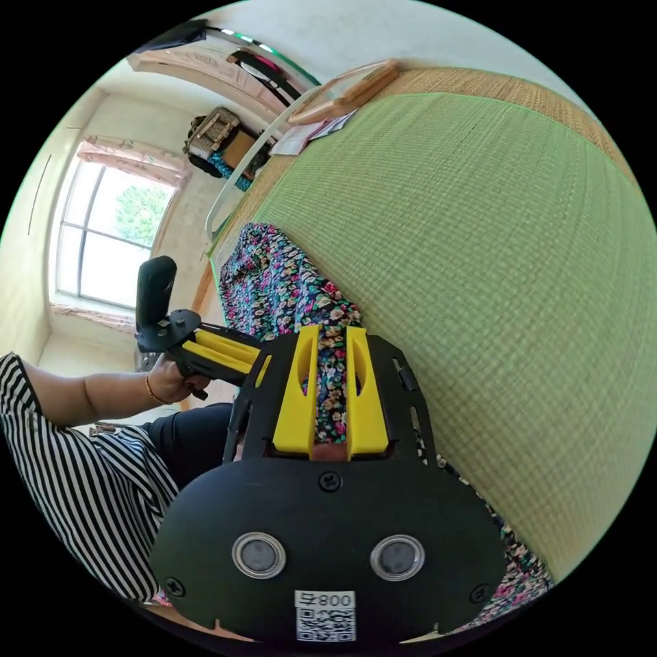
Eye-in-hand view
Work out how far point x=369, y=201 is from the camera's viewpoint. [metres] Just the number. 0.183
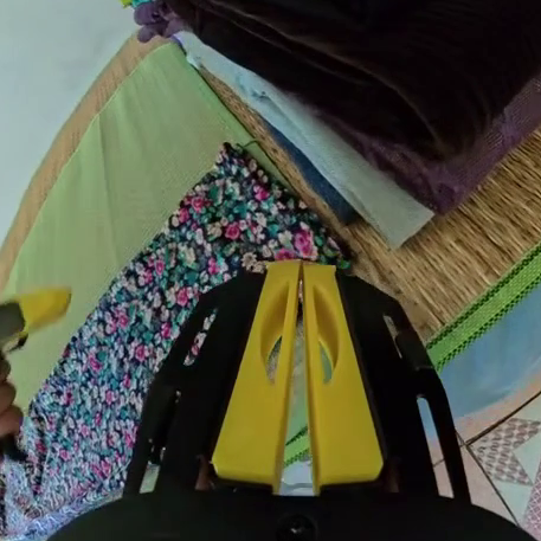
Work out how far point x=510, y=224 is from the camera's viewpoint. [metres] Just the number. 0.117
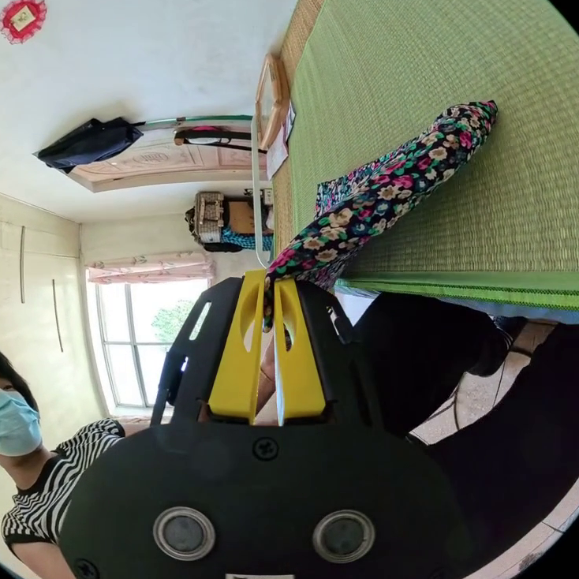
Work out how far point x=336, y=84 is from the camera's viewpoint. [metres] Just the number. 0.281
